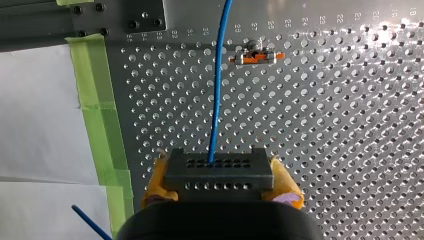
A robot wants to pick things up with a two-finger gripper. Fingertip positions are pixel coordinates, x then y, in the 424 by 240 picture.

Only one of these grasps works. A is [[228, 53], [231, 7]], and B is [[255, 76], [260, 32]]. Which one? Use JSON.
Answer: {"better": "B", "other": "finger_hits_object"}

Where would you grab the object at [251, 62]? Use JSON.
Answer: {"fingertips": [[258, 35], [258, 74]]}

